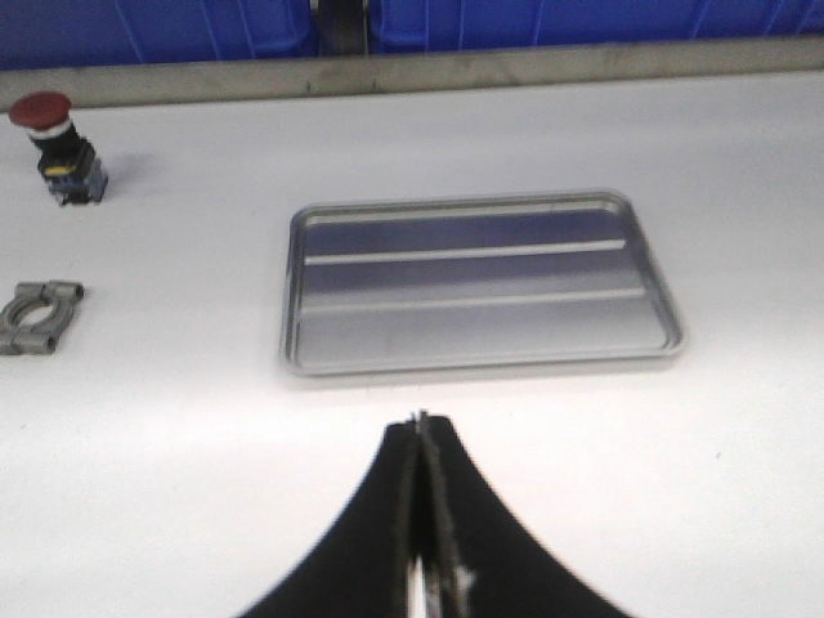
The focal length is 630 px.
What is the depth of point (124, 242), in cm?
44.3
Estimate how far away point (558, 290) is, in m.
0.402
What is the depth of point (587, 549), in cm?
29.8
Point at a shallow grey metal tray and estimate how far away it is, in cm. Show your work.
Position in the image: (496, 282)
Opposite edges: (287, 292), (659, 273)
Size in the image = sqrt((659 - 287)^2 + (292 - 273)^2) = 372 px
True size: about 23.5 cm
Distance from the camera = focal length * true size / size in the image = 630 * 23.5 / 372 = 39.8 cm
